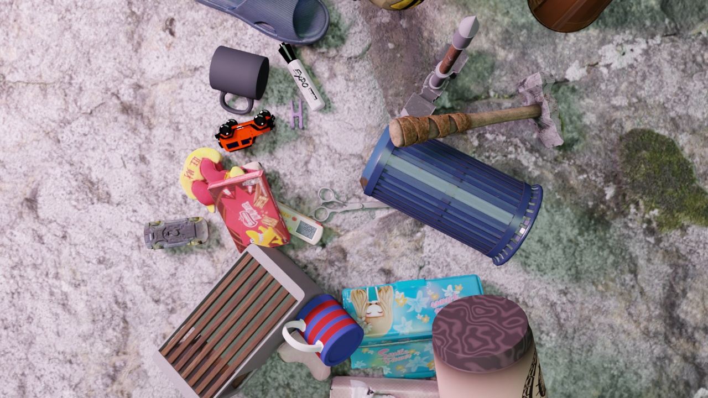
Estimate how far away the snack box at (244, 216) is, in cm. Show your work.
Opposite edges: (238, 175), (268, 247)
Real size ≈ 12.4 cm
Size in pixels = sqrt((268 - 238)^2 + (247 - 175)^2) = 78 px
Focal length ≈ 510 px
Depth = focal length * real size / size in pixels = 510 * 12.4 / 78 = 81.1 cm
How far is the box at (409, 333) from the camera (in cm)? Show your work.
Opposite edges: (341, 292), (484, 292)
Real size ≈ 22.9 cm
Size in pixels = 484 - 341 = 143 px
Depth = focal length * real size / size in pixels = 510 * 22.9 / 143 = 81.7 cm
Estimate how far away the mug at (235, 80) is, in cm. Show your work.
Opposite edges: (238, 49), (238, 114)
Real size ≈ 10.7 cm
Size in pixels = 114 - 49 = 65 px
Depth = focal length * real size / size in pixels = 510 * 10.7 / 65 = 84.0 cm
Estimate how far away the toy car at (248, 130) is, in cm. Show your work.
Opposite edges: (215, 137), (275, 119)
Real size ≈ 10.3 cm
Size in pixels = sqrt((275 - 215)^2 + (137 - 119)^2) = 63 px
Depth = focal length * real size / size in pixels = 510 * 10.3 / 63 = 83.4 cm
